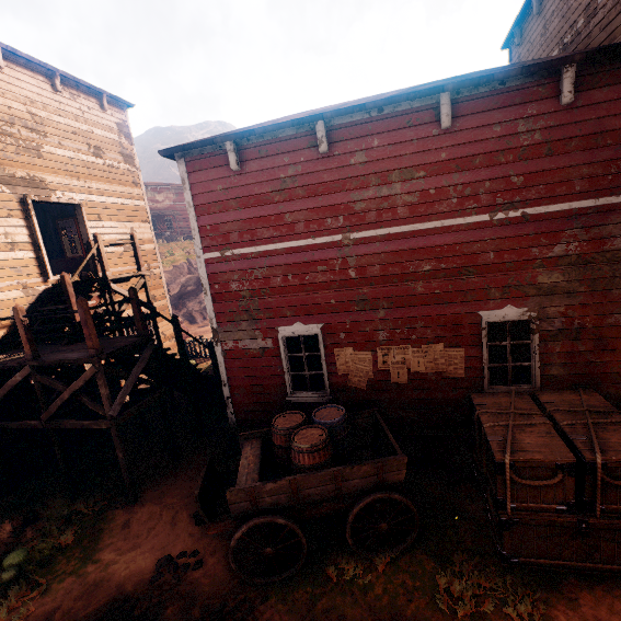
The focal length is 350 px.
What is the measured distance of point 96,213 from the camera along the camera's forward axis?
39.8ft

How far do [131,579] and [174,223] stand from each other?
45005mm

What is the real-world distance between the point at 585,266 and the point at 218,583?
25.9 feet

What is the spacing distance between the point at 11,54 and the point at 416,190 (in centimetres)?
1174

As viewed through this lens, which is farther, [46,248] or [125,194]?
[46,248]

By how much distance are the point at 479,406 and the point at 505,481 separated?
5.04ft

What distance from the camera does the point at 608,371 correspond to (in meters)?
5.99

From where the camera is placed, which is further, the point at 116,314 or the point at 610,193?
the point at 116,314

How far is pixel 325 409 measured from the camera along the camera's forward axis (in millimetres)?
6447

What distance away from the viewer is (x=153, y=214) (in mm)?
41744

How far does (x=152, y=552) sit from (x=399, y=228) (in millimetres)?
7336

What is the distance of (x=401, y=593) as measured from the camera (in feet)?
16.0

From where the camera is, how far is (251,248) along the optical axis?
23.7 feet

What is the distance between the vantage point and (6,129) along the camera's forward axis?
31.6 ft

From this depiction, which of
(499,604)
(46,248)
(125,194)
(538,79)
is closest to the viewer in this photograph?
(499,604)

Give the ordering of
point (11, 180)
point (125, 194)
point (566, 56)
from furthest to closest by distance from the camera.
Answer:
point (125, 194), point (11, 180), point (566, 56)

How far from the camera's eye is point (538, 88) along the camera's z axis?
5.43 meters

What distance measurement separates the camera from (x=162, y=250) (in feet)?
117

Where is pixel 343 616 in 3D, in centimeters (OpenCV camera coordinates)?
(45, 416, 471)

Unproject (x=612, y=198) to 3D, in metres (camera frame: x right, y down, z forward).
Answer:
(4.85, -1.79, 5.45)

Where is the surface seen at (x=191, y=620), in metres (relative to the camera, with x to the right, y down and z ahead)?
(-1.69, 4.42, 5.02)

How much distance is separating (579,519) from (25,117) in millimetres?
15252

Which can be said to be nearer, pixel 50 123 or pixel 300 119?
pixel 300 119
